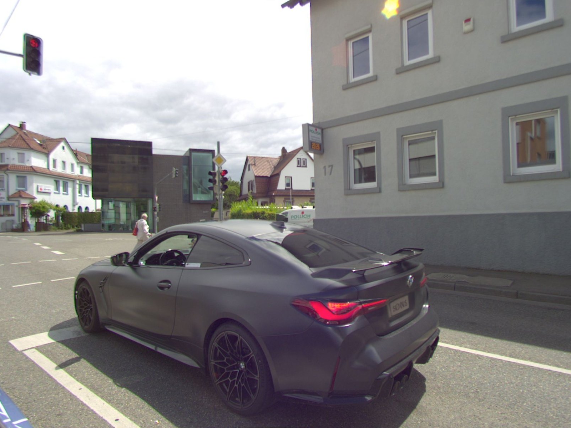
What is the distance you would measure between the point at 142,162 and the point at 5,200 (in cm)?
1908

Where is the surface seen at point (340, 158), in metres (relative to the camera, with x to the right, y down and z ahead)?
(1.65, -1.63, 10.76)

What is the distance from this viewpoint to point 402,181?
378 inches

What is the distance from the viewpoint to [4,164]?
4278cm

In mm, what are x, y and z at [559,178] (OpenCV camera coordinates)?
(5594, -709, 7487)

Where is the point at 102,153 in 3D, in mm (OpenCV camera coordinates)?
(-19357, -6216, 37083)

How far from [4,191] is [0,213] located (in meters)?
2.63

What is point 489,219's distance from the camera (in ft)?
27.2

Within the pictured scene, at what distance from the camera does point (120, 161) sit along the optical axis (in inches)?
1491

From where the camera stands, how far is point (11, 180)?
42452 mm

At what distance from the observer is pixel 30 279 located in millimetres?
8299

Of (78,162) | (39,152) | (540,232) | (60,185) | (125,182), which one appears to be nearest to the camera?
(540,232)

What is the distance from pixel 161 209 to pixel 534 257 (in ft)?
123

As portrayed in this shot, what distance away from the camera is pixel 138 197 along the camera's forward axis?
3853 centimetres

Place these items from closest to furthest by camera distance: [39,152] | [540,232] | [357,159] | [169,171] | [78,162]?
[540,232] → [357,159] → [169,171] → [39,152] → [78,162]

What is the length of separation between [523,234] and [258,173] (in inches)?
1631

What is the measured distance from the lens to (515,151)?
26.9ft

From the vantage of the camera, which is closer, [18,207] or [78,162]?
[18,207]

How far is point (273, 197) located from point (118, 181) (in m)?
17.9

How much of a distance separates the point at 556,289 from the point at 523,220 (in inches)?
58.9

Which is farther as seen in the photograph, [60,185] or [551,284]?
[60,185]

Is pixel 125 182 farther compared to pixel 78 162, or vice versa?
pixel 78 162

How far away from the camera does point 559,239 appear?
750cm
